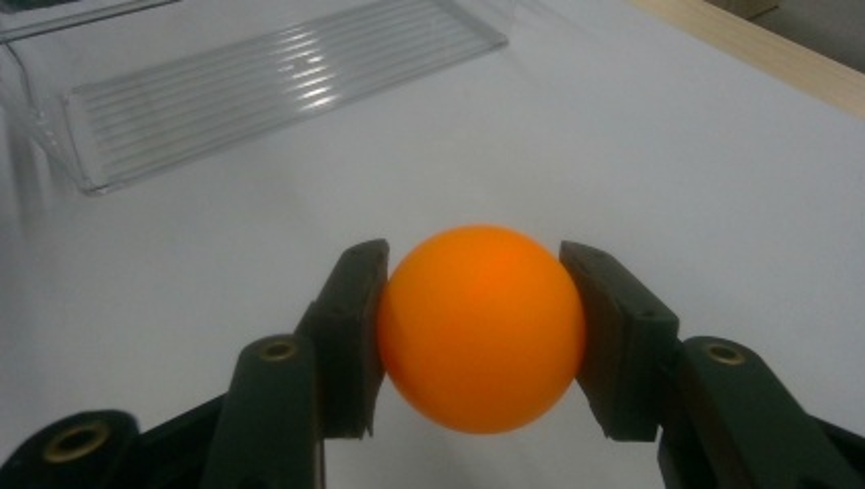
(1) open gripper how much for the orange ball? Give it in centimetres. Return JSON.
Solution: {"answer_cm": 3.6}
